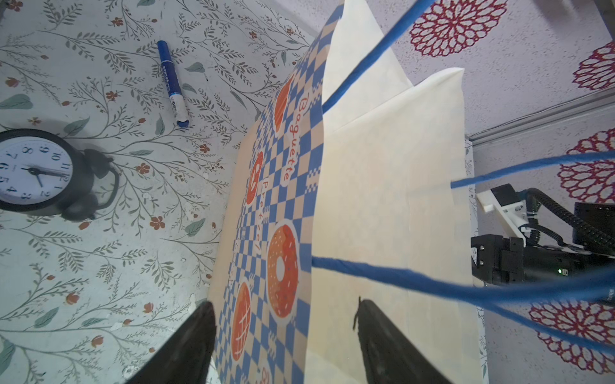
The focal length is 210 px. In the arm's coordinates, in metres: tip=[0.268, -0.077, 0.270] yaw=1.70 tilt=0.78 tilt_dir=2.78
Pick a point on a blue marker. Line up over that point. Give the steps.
Blue marker: at (173, 83)
Going straight down, the gripper lands at: (231, 273)
Gap right in the image ≈ -0.076 m
Gap up in the image ≈ 0.249 m
Image right, in the arm's axes = (cos(yaw), sin(yaw)) = (cos(1.70), sin(1.70)) = (-0.129, 0.992)
Image up, in the arm's axes = (-sin(yaw), cos(yaw)) = (-0.992, -0.129)
Move = gap right × image right + gap up × image up = -0.076 × (-0.129, 0.992) + 0.249 × (-0.992, -0.129) = (-0.237, -0.108) m
Goal = tip + move = (0.268, -0.077) + (-0.237, -0.108) = (0.031, -0.185) m
Length of the move = √((-0.237)² + (-0.108)²) = 0.260 m
Already lined up (within 0.02 m)? 0.260 ≥ 0.02, so no
